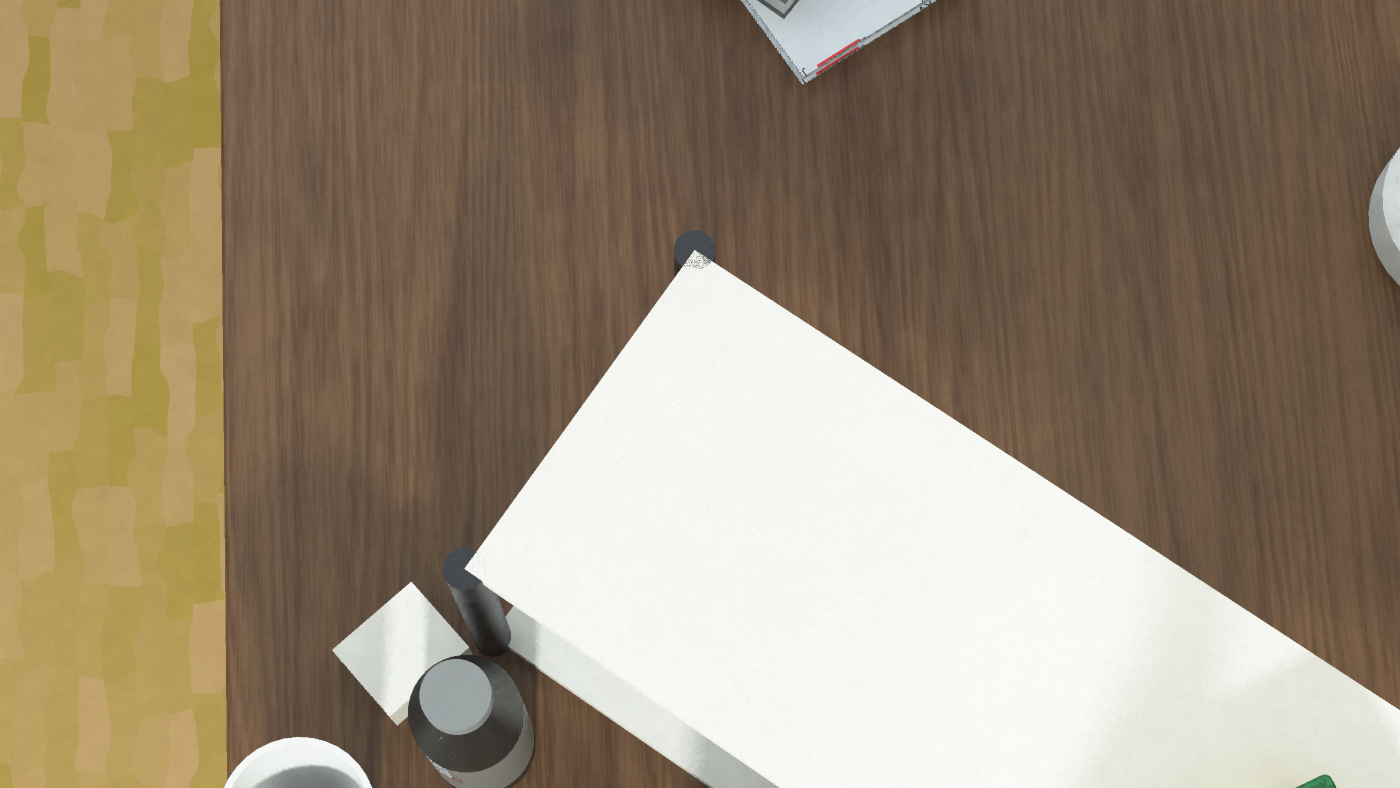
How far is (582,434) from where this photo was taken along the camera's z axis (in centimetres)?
108.9

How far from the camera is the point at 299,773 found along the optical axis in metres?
1.18

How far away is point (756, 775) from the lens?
1.21 metres

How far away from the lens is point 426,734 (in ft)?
3.61

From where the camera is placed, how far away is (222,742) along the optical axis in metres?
1.87

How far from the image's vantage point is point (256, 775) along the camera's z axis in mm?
1144

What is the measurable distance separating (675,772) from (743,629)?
0.18m

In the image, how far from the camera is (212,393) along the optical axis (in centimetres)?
194.0

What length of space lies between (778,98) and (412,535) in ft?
0.95

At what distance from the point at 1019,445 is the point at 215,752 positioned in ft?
2.70

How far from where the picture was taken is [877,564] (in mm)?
1075

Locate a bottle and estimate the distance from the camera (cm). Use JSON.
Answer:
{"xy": [472, 723], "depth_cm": 107.0}

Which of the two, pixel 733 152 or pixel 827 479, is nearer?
pixel 827 479

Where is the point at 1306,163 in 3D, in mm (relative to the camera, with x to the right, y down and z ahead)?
(307, -117, 1303)

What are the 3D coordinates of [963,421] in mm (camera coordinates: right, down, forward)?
(130, 14, 1267)

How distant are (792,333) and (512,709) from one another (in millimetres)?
202

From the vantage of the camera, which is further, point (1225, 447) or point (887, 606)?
point (1225, 447)
